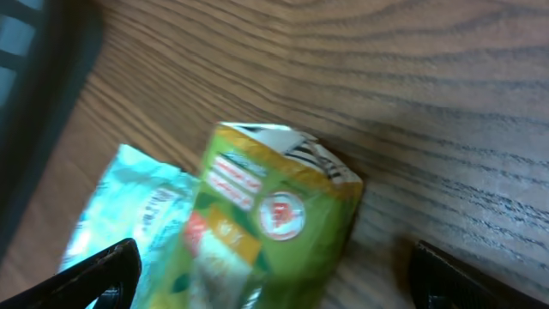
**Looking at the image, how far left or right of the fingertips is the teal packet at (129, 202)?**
Left: 7.5 centimetres.

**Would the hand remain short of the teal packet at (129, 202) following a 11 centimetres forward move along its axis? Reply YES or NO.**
NO.

